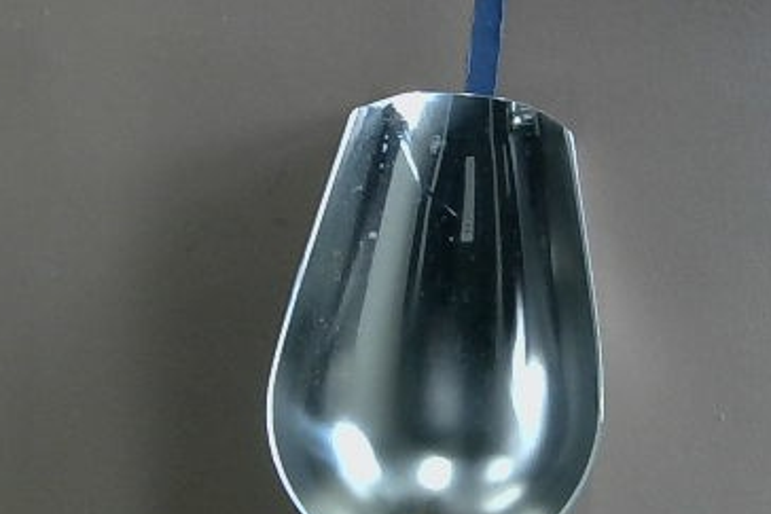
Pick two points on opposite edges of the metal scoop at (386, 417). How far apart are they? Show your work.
True span ≈ 9.7 cm
Edge pixels: (270, 417), (600, 417)
Span in pixels = 600 - 270 = 330 px
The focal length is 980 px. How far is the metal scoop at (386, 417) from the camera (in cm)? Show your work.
Depth = focal length · true span / span in pixels = 980 · 9.7 / 330 = 28.8 cm
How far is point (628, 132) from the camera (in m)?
0.32
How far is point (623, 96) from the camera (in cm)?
31.7
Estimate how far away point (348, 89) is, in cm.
32.7
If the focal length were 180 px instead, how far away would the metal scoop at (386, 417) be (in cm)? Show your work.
Depth = focal length · true span / span in pixels = 180 · 9.7 / 330 = 5.3 cm
